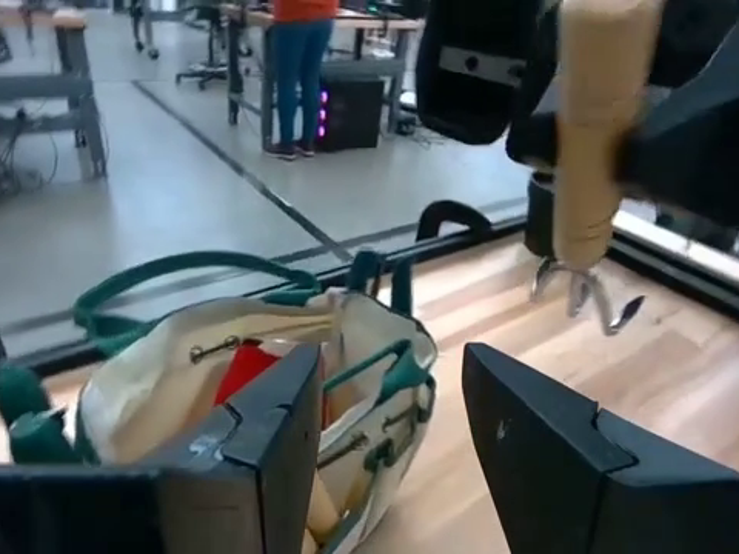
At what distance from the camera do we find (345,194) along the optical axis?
312.0 cm

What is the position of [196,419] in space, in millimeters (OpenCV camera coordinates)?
(-103, 85, 291)

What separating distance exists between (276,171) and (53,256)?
4.996 ft

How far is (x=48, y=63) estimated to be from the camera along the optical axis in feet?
9.491

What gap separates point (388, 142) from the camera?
4.134 metres

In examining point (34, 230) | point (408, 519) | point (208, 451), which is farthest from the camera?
point (34, 230)

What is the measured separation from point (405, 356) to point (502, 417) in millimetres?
178

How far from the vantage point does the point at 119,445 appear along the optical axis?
23.9 centimetres

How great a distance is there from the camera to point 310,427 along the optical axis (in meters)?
0.088

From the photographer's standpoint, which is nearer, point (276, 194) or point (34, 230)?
point (34, 230)

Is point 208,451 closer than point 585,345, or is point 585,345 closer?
point 208,451

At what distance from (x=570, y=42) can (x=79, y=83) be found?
309.5cm

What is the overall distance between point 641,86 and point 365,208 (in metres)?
2.902

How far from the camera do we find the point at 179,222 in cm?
252.3

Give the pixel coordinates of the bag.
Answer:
[236,387]

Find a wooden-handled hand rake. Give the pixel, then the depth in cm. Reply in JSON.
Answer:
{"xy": [591, 140], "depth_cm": 11.3}

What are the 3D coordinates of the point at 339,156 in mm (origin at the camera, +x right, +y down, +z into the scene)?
(-225, -889, 3678)

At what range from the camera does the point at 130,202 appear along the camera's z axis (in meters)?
2.625

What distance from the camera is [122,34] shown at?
5.939m
